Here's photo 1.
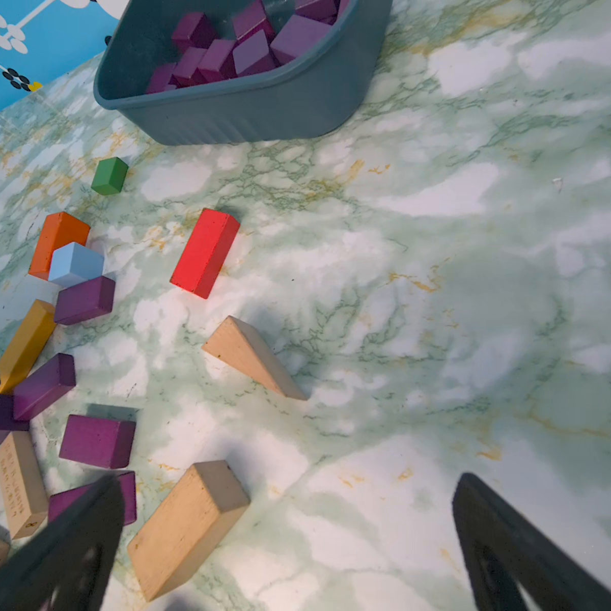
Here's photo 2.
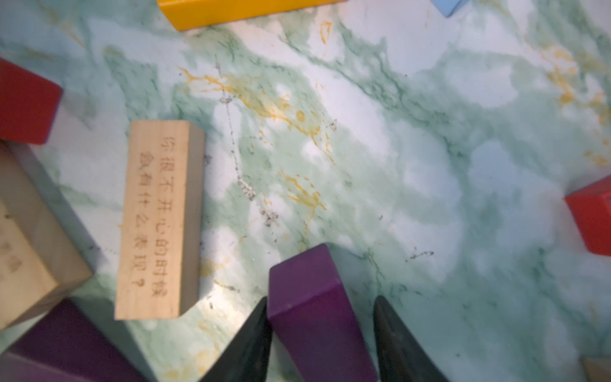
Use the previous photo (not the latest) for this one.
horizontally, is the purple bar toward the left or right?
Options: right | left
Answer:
left
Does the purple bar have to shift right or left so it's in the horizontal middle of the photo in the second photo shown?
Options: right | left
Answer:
right
